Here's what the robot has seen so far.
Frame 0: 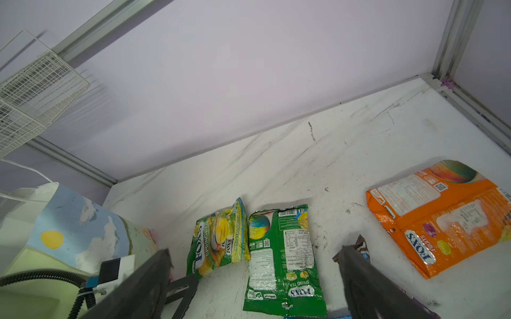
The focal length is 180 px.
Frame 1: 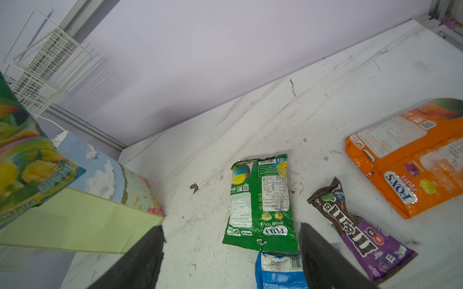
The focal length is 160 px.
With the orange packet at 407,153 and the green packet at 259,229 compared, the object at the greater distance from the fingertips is the orange packet.
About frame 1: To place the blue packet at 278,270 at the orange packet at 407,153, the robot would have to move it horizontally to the right in the image.
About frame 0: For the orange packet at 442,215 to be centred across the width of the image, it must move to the left.
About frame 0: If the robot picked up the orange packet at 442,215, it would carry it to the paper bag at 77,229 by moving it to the left in the frame.
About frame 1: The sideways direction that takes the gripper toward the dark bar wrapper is right.
